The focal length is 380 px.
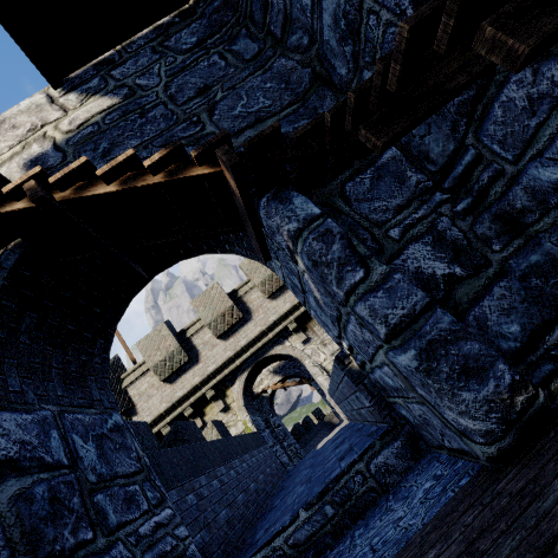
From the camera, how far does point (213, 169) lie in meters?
2.98

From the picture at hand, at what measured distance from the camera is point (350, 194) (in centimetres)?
359

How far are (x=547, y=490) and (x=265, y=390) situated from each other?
19.7 meters

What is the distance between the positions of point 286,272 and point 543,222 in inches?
104

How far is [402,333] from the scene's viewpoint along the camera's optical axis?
2865 millimetres

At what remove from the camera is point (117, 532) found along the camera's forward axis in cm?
352

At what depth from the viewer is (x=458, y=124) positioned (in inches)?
121

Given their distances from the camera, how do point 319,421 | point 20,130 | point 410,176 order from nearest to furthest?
point 410,176
point 20,130
point 319,421

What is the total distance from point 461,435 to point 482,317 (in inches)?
36.4

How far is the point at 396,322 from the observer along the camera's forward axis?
9.51ft

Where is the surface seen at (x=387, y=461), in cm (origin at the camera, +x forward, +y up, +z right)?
(452, -210, 125)

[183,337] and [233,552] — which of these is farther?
[183,337]

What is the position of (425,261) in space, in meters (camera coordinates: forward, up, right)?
(3.29, 0.16, 1.27)

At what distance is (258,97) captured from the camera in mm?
4122

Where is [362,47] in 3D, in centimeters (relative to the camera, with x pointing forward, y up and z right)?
(336, 213, 77)

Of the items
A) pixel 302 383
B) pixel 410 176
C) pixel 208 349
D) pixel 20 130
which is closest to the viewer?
pixel 410 176

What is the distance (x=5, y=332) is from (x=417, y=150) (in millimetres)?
4273

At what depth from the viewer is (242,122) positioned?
4026mm

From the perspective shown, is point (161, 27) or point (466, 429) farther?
point (161, 27)

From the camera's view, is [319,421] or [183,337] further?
[319,421]

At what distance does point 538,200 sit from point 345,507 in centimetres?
373

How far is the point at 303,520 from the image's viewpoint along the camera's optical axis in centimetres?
442

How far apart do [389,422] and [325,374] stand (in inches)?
392
